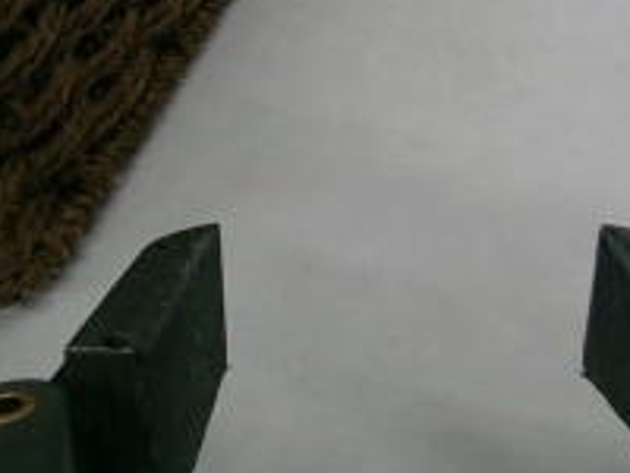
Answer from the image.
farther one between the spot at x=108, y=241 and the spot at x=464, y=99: spot at x=464, y=99
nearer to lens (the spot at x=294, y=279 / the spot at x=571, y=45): spot at x=294, y=279
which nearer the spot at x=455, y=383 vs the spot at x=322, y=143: spot at x=455, y=383
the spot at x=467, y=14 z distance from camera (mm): 207
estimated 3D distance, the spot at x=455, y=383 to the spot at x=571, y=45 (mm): 116
